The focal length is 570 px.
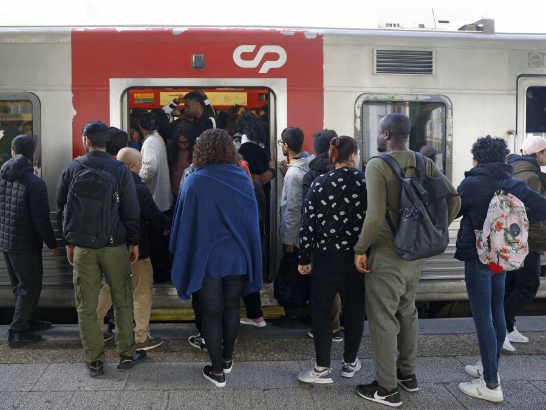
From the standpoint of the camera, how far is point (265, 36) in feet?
16.6

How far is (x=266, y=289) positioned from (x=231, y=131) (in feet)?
5.35

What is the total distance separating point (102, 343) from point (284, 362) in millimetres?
1364

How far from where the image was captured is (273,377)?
408cm

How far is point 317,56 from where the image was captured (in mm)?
5103

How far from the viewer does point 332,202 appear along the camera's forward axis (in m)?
3.73

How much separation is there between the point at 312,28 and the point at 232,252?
2507mm

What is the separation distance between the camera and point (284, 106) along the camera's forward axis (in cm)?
507

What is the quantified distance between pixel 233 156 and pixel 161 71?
5.03 feet

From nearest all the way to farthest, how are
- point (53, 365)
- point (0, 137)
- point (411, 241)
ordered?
point (411, 241), point (53, 365), point (0, 137)

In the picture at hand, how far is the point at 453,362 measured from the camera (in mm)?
4415

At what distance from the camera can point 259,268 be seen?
12.9 feet

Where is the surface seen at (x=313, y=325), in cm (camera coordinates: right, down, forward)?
(28, 82, 389)

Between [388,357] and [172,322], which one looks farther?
[172,322]

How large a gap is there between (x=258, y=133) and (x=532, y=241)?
244cm

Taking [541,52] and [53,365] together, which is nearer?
[53,365]

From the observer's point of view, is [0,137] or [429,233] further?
[0,137]

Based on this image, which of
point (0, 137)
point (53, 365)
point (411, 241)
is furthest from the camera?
point (0, 137)

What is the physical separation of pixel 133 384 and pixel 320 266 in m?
1.53

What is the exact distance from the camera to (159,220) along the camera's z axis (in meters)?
4.41

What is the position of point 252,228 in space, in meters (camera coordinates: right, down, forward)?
(-0.14, 0.16, 3.88)

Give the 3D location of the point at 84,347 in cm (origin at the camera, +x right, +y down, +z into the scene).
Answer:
(-133, 100, 399)

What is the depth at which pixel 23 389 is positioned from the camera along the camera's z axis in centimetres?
381
